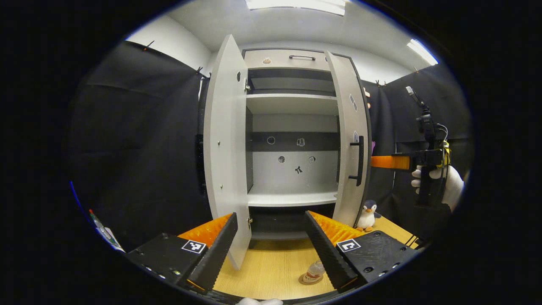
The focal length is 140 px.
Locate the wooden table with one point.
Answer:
(271, 271)

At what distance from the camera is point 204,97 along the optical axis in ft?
3.152

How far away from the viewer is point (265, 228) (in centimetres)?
55.1

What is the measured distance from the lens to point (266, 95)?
1.437ft

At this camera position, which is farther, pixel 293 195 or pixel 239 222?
pixel 293 195

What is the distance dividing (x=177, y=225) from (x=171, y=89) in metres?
1.078

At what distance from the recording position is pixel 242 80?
0.371m

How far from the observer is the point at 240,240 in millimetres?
321

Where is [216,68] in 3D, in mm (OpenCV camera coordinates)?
(-114, -194, 201)

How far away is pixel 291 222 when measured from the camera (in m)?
0.604

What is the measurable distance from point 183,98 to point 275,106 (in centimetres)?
71.0

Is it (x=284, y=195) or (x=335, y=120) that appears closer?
(x=284, y=195)

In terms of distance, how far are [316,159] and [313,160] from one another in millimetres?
17

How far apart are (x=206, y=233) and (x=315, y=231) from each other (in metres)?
0.102

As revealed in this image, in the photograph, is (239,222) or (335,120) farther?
(335,120)

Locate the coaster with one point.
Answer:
(301, 281)

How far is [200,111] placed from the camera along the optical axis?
3.172 ft

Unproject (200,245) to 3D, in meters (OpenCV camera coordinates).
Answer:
(-0.053, 0.074, 0.067)

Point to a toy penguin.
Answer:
[367,214]

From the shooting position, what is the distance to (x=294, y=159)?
2.346 ft
